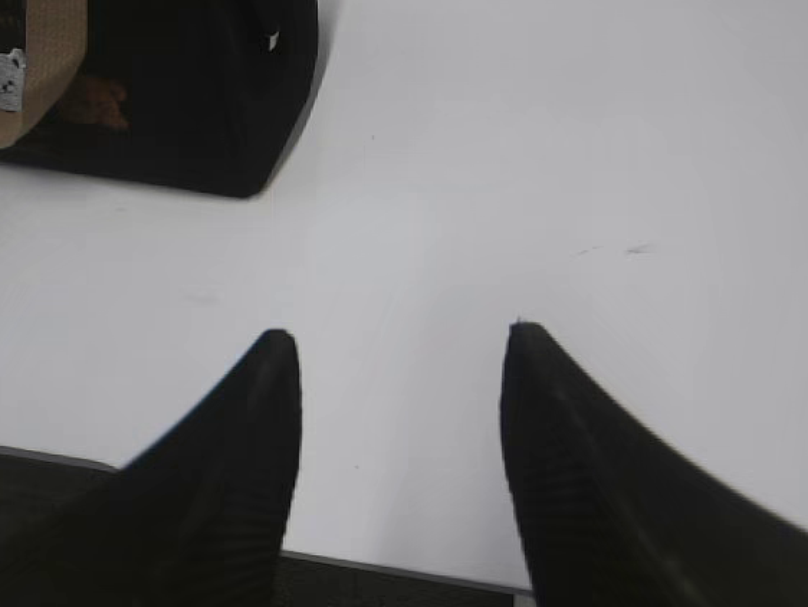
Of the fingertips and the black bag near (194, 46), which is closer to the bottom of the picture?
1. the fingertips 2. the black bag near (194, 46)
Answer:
1
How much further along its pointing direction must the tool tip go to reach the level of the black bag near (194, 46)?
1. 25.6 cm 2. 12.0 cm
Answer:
1
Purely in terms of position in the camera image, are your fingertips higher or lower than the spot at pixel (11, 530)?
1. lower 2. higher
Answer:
2
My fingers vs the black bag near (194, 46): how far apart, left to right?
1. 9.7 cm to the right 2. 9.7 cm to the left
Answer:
2
